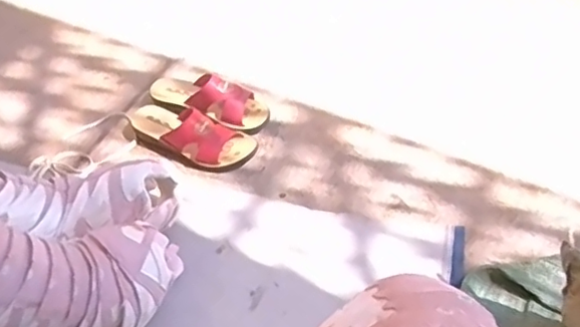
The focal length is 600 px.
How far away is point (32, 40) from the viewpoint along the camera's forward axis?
1.229 metres

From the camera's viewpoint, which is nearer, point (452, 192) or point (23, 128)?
point (452, 192)

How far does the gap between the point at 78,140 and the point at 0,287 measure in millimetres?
452

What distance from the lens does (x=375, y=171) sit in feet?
3.303

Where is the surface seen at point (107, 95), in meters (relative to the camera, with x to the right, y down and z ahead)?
(-0.350, -0.130, 1.144)

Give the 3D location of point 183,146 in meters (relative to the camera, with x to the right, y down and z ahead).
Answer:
(-0.179, -0.028, 0.996)

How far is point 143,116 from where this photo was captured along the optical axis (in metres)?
1.050

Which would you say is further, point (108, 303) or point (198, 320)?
point (198, 320)

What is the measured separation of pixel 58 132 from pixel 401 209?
0.622 metres

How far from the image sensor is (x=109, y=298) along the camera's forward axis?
73.5 centimetres

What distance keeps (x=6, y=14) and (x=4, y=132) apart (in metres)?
0.339

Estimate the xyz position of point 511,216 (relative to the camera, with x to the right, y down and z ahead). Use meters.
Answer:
(0.349, 0.083, 0.938)

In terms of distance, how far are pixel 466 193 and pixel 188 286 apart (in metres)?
0.463

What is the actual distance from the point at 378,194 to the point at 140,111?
441mm

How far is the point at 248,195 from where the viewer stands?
97.1 cm

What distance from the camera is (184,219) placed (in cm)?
92.9

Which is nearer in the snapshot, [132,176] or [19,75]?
[132,176]

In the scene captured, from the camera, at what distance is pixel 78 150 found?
105.0 centimetres

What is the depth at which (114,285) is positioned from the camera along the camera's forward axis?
741mm

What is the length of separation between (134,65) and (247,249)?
0.522 metres

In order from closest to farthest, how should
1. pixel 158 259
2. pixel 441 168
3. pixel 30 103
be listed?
pixel 158 259 < pixel 441 168 < pixel 30 103

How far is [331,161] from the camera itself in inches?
40.19

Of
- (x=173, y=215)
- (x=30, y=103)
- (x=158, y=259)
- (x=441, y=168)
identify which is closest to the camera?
(x=158, y=259)
